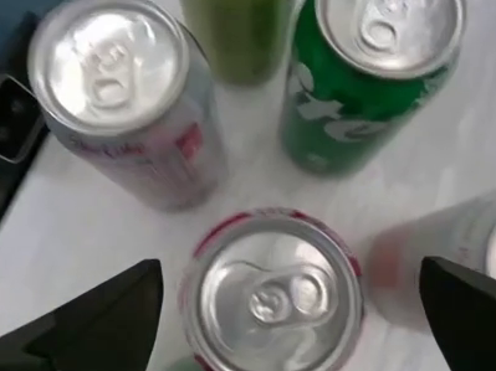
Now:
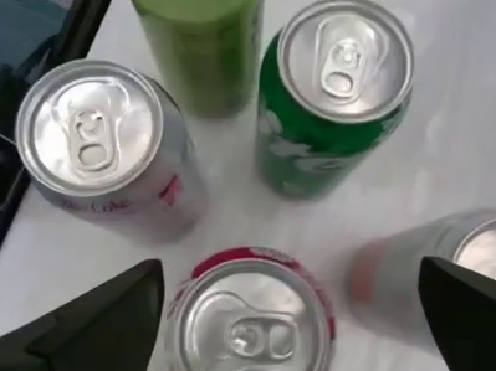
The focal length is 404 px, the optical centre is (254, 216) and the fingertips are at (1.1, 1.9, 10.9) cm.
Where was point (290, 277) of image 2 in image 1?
[319, 237]
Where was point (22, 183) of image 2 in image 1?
[39, 137]
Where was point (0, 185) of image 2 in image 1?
[16, 137]
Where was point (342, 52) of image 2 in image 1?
[387, 1]
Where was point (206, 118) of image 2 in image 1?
[232, 84]
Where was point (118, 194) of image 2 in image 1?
[134, 136]
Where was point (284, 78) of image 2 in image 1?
[320, 23]
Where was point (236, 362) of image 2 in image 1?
[259, 329]
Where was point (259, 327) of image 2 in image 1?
[285, 291]
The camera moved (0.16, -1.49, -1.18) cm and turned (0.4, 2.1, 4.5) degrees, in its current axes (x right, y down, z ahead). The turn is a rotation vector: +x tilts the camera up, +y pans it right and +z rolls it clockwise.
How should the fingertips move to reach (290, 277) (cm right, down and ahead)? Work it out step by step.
Same point in image 1: (319, 237)
Lens distortion: small
Without the rotation = (319, 237) rotated by (-0.4, -2.1, -4.5) degrees = (305, 235)
Disparity in y = 235 − 277 = -42 px
Pixels from centre = 235 − 216 = 19 px
Depth = (focal length × move down − pixels from centre × move ahead) ÷ disparity = (404 × (-1.49) − 19 × (-1.18)) ÷ (-42) = (-601.96 − (-22.42)) ÷ (-42) = -579.54 ÷ (-42) = 13.8 cm
Right of the camera = (x − centre x) × depth ÷ focal length = (290 − 254) × 13.8 ÷ 404 = 1.2 cm
Down from the camera = (y − centre y) × depth ÷ focal length = (277 − 216) × 13.8 ÷ 404 = 2.1 cm
Offset = (right, down, depth) − fingertips = (1.2, 2.1, 13.8) − (1.1, 1.9, 10.9) = (0.1, 0.2, 2.9) cm
Would the fingertips close on that exact spot? no
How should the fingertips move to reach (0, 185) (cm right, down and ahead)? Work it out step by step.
Same point in image 1: (16, 137)
Lens distortion: small
Without the rotation = (16, 137) rotated by (-0.4, -2.1, -4.5) degrees = (-10, 158)
Disparity in y = 158 − 185 = -27 px
Pixels from centre = 158 − 216 = -58 px
Depth = (focal length × move down − pixels from centre × move ahead) ÷ disparity = (404 × (-1.49) − (-58) × (-1.18)) ÷ (-27) = (-601.96 − 68.44) ÷ (-27) = -670.4 ÷ (-27) = 24.8 cm
Right of the camera ≈ -15.8 cm
Down from the camera ≈ -1.9 cm
Offset = (right, down, depth) − fingertips = (-15.8, -1.9, 24.8) − (1.1, 1.9, 10.9) = (-16.9, -3.8, 13.9) cm
Would the fingertips close on that exact spot? no
